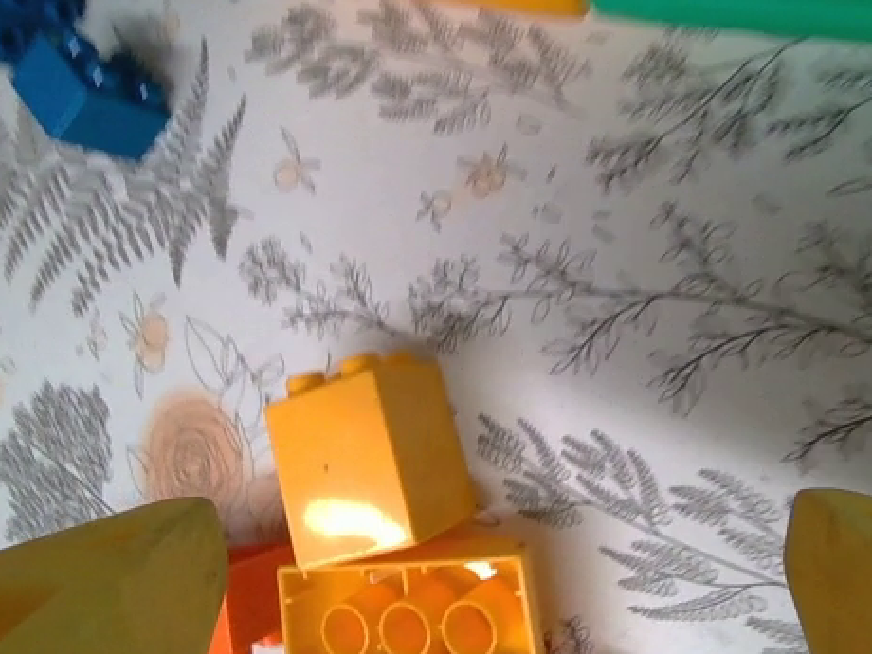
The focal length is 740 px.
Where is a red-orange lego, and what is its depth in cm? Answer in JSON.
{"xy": [249, 620], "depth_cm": 17.7}
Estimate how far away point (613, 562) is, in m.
0.168
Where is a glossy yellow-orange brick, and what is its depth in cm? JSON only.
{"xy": [370, 463], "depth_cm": 16.0}
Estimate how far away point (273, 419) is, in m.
0.171
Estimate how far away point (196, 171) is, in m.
0.231
